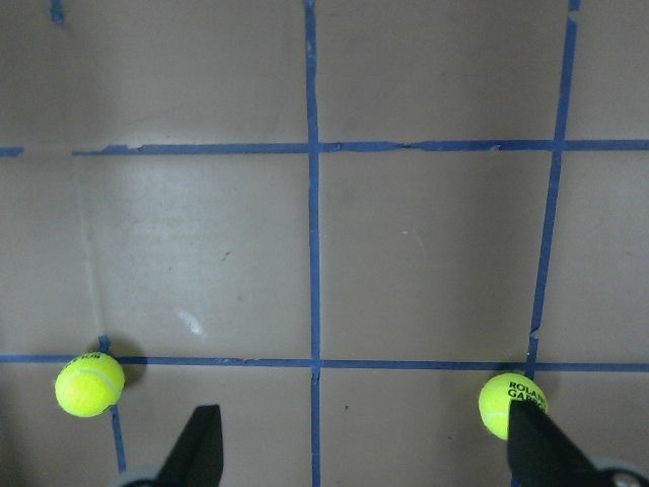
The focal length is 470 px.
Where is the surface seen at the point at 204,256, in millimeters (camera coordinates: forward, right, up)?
(505, -136, -17)

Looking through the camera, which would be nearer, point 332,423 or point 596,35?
point 596,35

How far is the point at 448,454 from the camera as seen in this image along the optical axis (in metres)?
0.556

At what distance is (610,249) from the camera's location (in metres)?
0.479

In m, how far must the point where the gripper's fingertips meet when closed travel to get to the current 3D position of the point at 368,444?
0.441

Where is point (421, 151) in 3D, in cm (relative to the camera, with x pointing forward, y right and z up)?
(46.3, 9.0, 8.8)

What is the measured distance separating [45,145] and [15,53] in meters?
0.091

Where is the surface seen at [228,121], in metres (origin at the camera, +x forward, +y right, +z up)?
(0.465, -0.101, 0.118)

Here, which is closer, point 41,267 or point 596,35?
point 596,35

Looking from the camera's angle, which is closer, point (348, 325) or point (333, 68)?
point (333, 68)

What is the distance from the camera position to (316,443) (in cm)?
56.3

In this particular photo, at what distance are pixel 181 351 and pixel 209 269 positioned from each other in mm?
108

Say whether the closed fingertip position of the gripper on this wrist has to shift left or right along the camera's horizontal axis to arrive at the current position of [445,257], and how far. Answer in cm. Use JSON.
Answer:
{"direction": "right", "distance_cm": 11.0}

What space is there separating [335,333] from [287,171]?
18.5 cm

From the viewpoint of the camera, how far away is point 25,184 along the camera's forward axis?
49.5 centimetres

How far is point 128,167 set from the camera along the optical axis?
0.484 meters

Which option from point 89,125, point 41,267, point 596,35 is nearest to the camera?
point 596,35

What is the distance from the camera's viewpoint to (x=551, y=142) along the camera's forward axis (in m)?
0.454

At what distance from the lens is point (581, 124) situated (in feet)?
1.468

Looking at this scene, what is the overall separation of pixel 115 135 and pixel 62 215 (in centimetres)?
10.9

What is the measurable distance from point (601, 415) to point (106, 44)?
658 millimetres

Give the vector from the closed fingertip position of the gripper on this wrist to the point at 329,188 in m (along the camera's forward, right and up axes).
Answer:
(0.318, -0.012, 0.113)

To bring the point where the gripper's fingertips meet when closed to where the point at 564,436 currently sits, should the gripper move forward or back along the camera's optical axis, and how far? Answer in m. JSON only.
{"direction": "back", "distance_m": 0.038}

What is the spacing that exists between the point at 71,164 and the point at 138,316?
177mm

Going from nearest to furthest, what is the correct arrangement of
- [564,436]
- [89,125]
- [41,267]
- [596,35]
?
1. [564,436]
2. [596,35]
3. [89,125]
4. [41,267]

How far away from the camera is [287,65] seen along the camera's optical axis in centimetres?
44.8

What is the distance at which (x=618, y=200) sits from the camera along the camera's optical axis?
1.526 feet
